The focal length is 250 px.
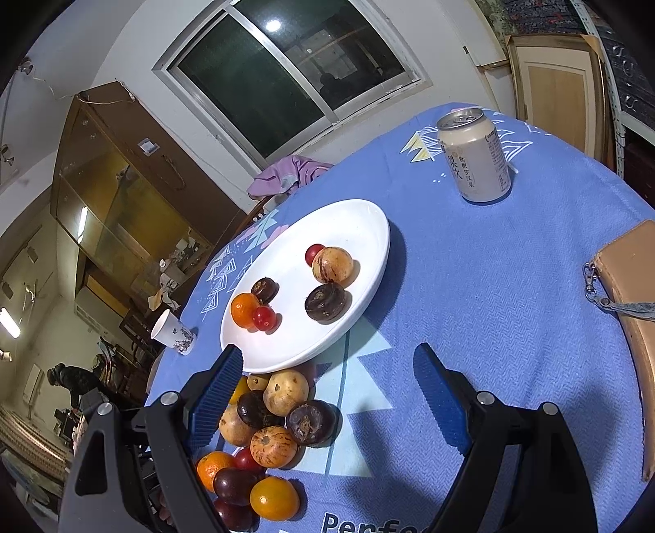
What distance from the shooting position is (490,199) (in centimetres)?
21.3

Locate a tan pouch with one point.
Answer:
(629, 296)

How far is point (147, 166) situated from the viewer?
979 mm

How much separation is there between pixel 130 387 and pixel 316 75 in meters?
3.993

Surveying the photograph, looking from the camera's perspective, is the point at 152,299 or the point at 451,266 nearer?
the point at 451,266

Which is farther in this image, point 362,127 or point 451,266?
point 362,127

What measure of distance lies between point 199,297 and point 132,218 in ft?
3.754

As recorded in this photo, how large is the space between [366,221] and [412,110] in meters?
1.176

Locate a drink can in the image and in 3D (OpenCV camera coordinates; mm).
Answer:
(475, 158), at (136, -113, 186)

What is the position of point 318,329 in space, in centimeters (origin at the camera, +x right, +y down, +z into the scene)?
(-1.1, 5.0, 25.1)

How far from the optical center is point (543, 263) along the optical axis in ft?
0.469

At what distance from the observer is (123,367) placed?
2.485 meters

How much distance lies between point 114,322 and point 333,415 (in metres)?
4.842

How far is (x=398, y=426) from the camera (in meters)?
0.148

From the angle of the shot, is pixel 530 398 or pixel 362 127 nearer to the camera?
pixel 530 398

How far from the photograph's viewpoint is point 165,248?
4.638ft

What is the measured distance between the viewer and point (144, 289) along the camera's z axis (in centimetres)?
165.9

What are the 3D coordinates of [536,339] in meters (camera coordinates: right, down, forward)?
(0.135, 0.039, 0.120)

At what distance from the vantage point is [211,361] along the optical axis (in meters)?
0.366
